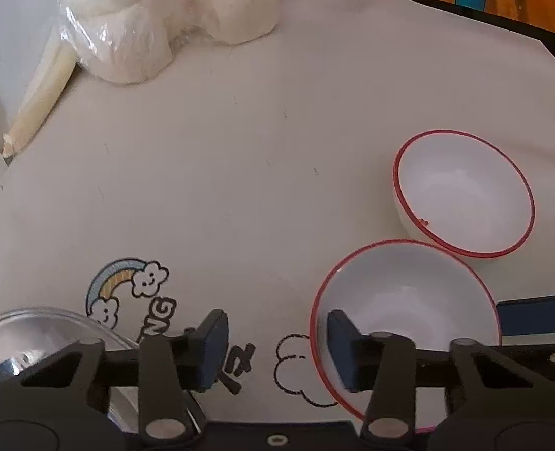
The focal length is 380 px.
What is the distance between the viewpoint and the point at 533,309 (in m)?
0.17

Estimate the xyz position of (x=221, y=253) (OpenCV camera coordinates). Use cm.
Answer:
(-3.2, 1.6, 21.6)

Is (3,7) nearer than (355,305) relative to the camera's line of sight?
No

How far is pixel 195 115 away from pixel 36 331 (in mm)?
194

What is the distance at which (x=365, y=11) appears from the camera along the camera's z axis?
0.37 metres

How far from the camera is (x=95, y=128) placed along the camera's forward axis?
276 millimetres

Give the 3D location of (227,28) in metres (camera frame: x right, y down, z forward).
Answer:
(-0.045, -0.180, 0.313)

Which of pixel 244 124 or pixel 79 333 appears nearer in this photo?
pixel 79 333

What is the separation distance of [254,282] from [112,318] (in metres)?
0.08

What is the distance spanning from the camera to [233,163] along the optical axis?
0.25 m

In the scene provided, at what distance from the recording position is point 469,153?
21.7 cm

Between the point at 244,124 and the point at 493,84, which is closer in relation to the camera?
the point at 244,124

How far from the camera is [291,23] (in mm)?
356

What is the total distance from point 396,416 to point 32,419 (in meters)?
0.07

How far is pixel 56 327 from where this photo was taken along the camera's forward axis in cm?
15.5

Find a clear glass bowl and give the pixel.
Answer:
(14, 351)

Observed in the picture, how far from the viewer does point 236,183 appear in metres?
0.24

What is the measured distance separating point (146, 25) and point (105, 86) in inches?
2.69
